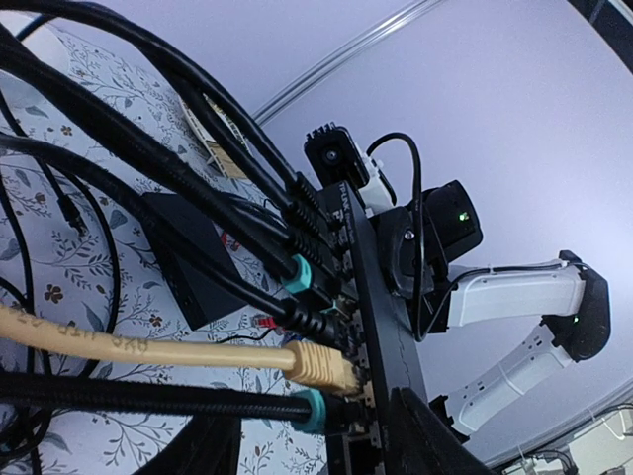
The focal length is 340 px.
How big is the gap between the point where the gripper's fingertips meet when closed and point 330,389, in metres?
0.007

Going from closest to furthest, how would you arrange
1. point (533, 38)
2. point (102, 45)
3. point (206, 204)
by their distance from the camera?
point (206, 204) < point (102, 45) < point (533, 38)

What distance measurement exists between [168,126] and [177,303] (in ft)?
1.08

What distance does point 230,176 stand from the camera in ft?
1.89

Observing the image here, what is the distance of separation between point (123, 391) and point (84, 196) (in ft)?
1.03

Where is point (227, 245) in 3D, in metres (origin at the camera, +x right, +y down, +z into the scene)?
(-0.123, 0.019, 0.475)

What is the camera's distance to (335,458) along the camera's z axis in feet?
0.31

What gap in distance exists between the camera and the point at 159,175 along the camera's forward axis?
7.7 cm

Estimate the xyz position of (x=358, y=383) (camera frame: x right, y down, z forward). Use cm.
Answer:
(1.5, 5.0, 10.4)

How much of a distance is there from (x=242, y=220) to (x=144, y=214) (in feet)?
0.09

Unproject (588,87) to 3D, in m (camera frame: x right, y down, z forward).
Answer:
(0.646, -0.341, 0.556)

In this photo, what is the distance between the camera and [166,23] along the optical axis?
473mm

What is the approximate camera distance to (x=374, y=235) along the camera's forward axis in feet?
0.66

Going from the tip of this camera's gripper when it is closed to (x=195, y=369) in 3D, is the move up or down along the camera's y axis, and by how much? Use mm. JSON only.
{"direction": "down", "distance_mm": 82}

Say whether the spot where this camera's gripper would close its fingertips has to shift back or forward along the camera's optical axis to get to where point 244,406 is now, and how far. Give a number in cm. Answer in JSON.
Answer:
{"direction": "back", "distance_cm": 2.6}

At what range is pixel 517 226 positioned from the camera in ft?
2.05

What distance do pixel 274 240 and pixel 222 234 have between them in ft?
1.25

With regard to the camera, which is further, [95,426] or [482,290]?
[482,290]

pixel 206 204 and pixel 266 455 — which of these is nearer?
pixel 206 204

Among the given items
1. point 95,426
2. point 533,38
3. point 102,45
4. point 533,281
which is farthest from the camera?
point 533,38

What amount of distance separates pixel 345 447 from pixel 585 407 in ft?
2.64

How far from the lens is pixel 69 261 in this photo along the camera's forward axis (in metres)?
0.24

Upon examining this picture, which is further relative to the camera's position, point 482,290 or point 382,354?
point 482,290

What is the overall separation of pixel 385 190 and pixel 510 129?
21.85 inches

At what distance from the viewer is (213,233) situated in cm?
41.5

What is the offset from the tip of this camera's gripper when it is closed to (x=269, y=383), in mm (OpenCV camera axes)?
(-54, 132, 288)

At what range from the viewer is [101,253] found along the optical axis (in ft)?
0.91
